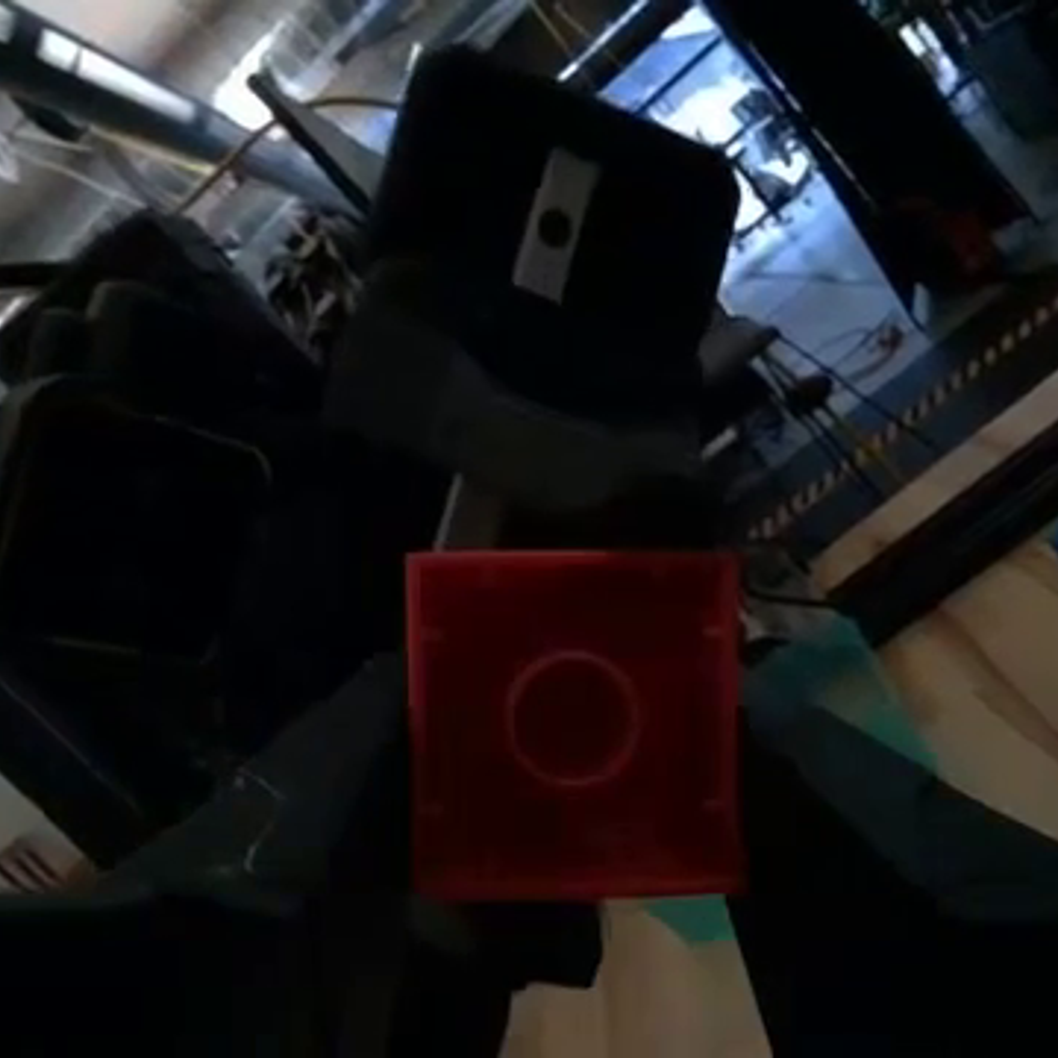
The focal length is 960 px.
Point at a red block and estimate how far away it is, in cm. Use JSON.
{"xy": [571, 721], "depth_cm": 8.7}
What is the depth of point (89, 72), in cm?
261.6
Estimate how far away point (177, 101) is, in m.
3.212
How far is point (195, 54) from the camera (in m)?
3.838
